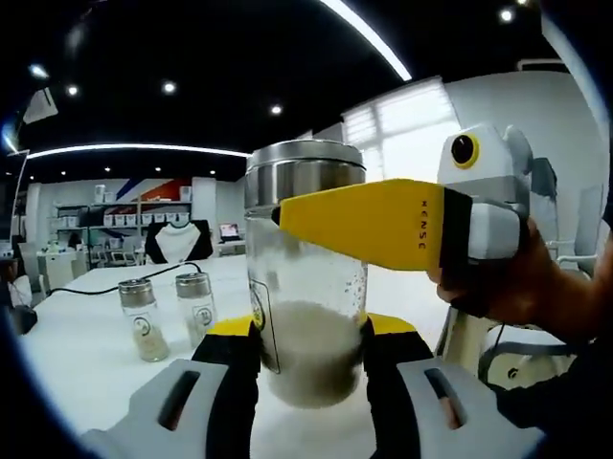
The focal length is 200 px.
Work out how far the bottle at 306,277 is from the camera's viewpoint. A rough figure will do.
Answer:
around 7 cm
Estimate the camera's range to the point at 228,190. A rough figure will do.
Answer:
around 529 cm
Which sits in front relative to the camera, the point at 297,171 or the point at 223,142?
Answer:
the point at 297,171
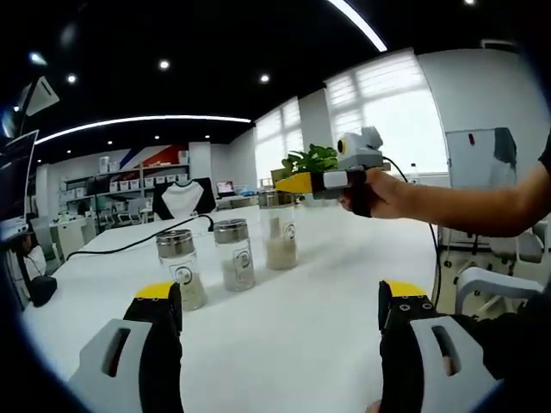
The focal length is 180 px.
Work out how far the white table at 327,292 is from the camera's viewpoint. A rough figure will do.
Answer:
around 19 cm
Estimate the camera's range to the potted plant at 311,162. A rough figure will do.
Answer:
around 97 cm
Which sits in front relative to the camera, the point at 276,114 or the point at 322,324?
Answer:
the point at 322,324
